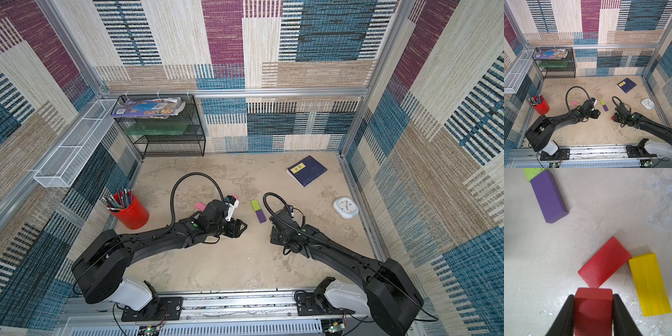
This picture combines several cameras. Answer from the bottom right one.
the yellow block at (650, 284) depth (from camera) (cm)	12.7
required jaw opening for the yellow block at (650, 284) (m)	0.029
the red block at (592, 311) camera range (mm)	85
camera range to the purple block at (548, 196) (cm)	15.5
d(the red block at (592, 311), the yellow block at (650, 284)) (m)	0.075
